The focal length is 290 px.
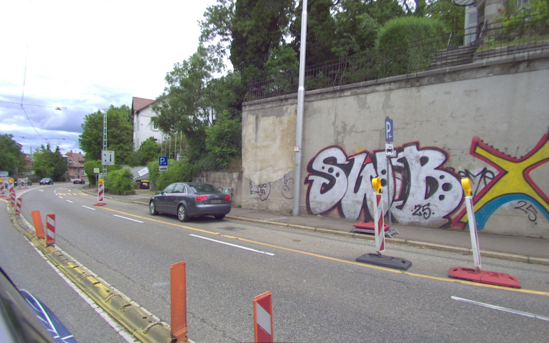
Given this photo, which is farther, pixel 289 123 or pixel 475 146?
pixel 289 123

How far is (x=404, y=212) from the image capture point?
8.48m

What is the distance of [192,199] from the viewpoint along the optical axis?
978 centimetres

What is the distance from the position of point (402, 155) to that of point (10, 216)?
14.9m

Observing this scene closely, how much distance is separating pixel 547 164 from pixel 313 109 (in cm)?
655

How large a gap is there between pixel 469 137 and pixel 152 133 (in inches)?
2317

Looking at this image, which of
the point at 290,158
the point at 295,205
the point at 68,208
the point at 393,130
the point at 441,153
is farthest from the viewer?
the point at 68,208

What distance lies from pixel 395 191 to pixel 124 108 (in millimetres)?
85444

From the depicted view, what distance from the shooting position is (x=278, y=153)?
38.6ft

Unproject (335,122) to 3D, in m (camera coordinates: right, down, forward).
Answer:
(2.27, -1.62, 9.95)

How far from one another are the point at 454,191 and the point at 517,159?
5.00ft

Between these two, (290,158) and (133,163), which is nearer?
(290,158)

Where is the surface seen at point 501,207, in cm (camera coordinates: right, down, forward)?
(570, 89, 704)

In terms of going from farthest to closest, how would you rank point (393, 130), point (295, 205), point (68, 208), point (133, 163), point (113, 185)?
point (133, 163) > point (113, 185) > point (68, 208) > point (295, 205) > point (393, 130)

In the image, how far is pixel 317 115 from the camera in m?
10.4

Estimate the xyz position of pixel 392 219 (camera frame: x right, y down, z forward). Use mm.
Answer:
(3756, 1478, 8771)

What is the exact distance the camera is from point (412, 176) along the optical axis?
829 cm

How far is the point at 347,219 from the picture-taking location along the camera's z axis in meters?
9.57

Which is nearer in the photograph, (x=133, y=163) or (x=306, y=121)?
(x=306, y=121)

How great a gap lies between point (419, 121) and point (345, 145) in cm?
232

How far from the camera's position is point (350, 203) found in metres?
9.56

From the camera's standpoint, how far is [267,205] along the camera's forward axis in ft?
39.9

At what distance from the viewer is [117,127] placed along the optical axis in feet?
154
